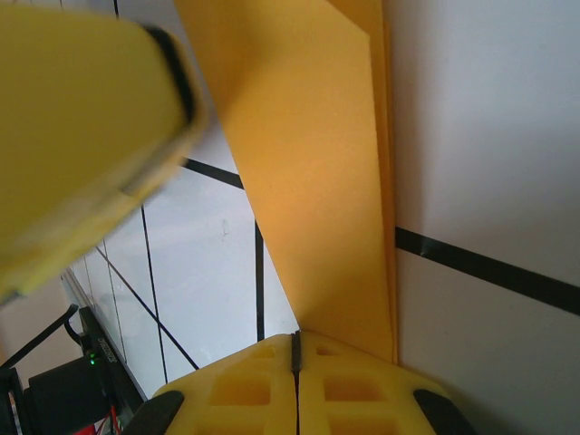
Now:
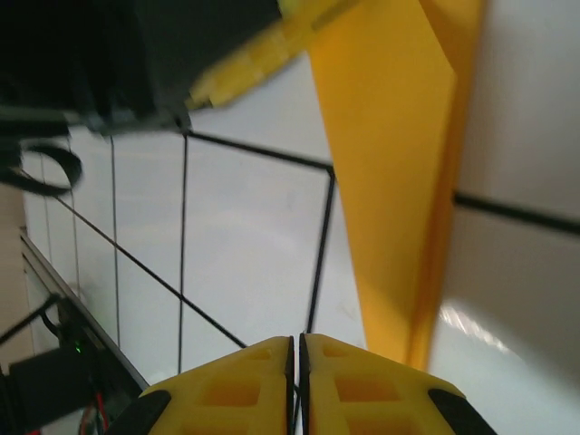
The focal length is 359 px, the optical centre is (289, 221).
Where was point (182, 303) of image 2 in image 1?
[160, 325]
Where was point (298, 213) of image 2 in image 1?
[232, 234]
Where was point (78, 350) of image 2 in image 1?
[92, 362]
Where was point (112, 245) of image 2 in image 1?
[106, 260]
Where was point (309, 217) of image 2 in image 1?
[242, 239]
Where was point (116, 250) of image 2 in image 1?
[108, 266]
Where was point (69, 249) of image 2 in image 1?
[81, 261]
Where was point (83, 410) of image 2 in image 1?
[99, 423]
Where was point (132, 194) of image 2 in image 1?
hidden
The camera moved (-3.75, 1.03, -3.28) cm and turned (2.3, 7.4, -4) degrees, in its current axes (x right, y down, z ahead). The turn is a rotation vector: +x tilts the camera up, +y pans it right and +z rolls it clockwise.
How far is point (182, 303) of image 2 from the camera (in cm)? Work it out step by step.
Same point in image 1: (160, 325)
Lens distortion: small
Without the rotation = (160, 325) rotated by (-2.3, -7.4, 4) degrees = (95, 336)
Disparity in x = 95 − 182 = -87 px
Pixels from centre = 95 − 289 = -194 px
Depth = (focal length × move right − pixels from centre × move ahead) / disparity = (359 × (-3.75) − (-194) × (-3.28)) / (-87) = (-1346.25 − 636.32) / (-87) = -1982.57 / (-87) = 22.8 cm
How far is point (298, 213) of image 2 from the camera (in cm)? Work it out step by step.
Same point in image 1: (232, 234)
Lens distortion: small
Without the rotation = (232, 234) rotated by (-2.3, -7.4, 4) degrees = (182, 243)
Disparity in x = 182 − 298 = -116 px
Pixels from centre = 182 − 289 = -107 px
Depth = (focal length × move right − pixels from centre × move ahead) / disparity = (359 × (-3.75) − (-107) × (-3.28)) / (-116) = (-1346.25 − 350.96) / (-116) = -1697.21 / (-116) = 14.6 cm
